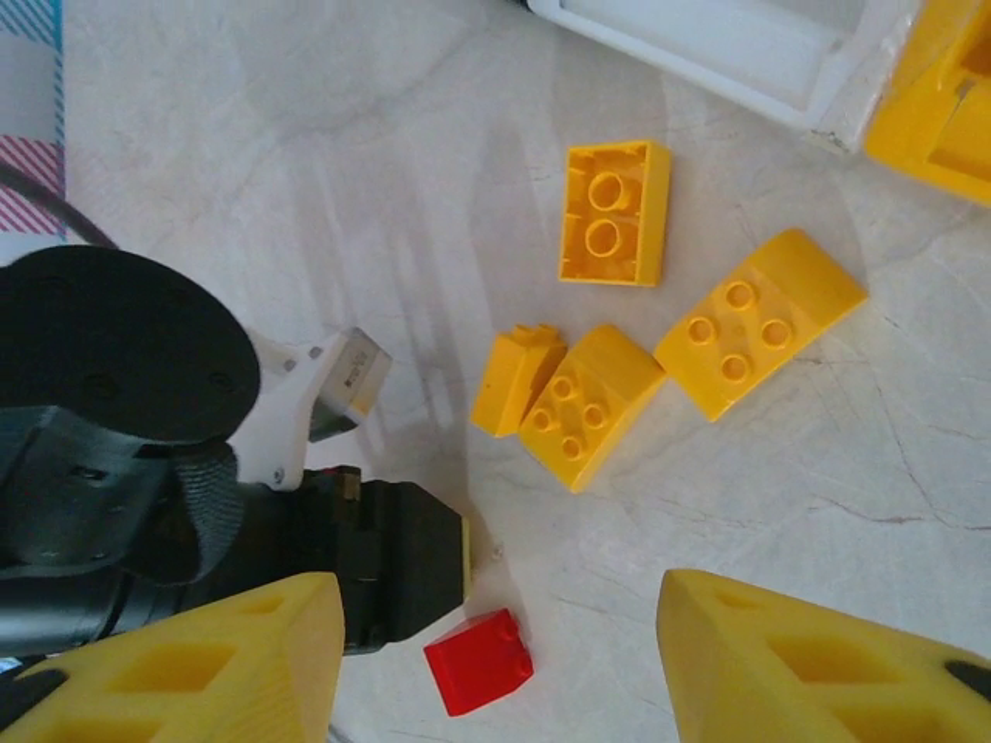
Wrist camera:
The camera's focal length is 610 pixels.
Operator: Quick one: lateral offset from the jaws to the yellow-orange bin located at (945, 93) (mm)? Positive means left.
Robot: -99
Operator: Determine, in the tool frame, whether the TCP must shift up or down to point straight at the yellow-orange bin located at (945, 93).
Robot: up
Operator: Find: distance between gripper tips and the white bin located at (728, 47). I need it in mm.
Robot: 160
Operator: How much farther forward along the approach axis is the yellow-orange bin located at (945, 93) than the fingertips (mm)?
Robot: 79
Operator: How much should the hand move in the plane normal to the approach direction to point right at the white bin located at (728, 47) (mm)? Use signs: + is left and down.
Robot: [-65, -80]
